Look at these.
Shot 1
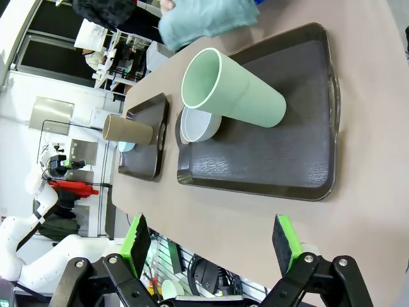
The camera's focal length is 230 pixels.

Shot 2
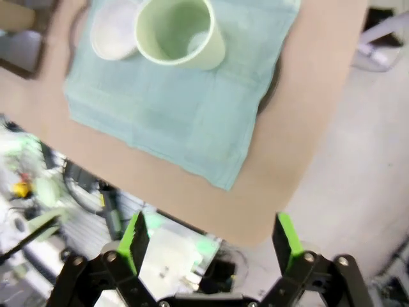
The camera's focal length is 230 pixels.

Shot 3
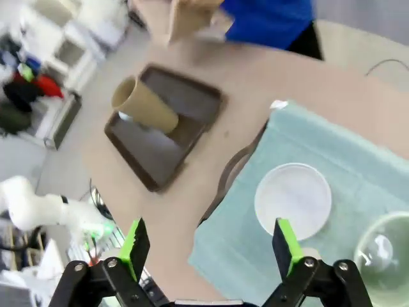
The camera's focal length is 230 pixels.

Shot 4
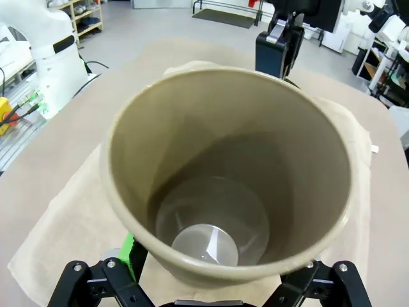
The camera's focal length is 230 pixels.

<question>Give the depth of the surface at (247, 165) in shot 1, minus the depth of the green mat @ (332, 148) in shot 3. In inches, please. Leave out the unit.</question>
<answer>3.4</answer>
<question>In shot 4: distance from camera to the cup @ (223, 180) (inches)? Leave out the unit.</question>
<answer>6.1</answer>
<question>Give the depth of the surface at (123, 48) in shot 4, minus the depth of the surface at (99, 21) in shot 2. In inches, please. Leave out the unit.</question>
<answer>76.4</answer>
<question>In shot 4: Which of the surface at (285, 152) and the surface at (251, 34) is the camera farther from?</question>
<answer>surface at (251, 34)</answer>
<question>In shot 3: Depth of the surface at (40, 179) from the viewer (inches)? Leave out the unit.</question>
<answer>135.7</answer>
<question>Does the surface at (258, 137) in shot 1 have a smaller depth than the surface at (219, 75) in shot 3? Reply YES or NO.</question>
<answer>YES</answer>
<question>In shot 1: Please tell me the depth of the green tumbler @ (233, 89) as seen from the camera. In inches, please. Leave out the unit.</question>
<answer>11.1</answer>
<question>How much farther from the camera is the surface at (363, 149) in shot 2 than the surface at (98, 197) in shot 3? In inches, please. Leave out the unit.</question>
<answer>10.4</answer>
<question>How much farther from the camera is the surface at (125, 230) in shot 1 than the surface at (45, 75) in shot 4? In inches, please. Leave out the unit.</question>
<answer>111.9</answer>
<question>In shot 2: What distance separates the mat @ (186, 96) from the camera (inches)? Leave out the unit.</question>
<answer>15.1</answer>
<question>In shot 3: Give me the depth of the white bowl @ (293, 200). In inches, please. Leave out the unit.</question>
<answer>13.5</answer>
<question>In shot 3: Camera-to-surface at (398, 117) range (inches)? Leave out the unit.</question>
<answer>11.8</answer>
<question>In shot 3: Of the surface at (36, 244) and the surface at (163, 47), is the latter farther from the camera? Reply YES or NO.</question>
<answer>NO</answer>
